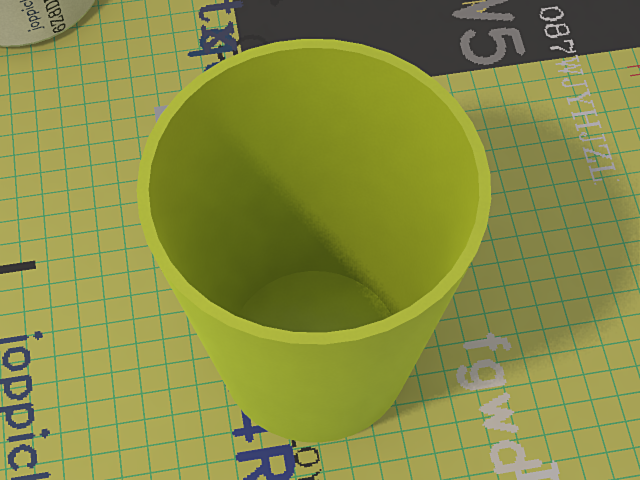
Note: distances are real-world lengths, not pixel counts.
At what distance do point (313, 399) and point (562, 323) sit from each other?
11.2 centimetres

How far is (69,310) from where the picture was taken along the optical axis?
0.41m

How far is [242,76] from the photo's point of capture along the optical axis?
330mm

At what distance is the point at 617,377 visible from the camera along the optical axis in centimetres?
40.2

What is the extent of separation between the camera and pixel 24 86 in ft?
1.50

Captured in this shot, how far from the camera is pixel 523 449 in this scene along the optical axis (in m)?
0.39

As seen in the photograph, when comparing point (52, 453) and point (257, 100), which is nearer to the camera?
point (257, 100)

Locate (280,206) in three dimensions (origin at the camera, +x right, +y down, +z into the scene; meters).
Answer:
(-0.012, -0.010, 0.383)

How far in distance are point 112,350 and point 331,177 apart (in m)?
0.10

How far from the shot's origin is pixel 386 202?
371 millimetres

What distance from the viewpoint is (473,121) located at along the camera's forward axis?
449 mm

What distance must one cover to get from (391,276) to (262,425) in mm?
63

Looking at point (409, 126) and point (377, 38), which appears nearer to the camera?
point (409, 126)

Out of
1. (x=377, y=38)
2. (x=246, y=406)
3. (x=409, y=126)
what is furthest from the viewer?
(x=377, y=38)

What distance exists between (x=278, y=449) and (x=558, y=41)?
192mm

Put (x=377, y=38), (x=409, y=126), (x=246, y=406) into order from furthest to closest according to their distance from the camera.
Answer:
(x=377, y=38), (x=246, y=406), (x=409, y=126)

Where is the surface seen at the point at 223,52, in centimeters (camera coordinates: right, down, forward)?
(-3.7, -7.1, 46.4)

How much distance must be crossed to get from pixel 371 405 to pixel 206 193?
0.08m

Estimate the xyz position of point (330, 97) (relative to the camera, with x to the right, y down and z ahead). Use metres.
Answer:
(0.003, -0.040, 0.344)

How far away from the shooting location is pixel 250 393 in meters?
0.35

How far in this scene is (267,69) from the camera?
1.088 feet

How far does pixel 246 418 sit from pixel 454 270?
0.407ft
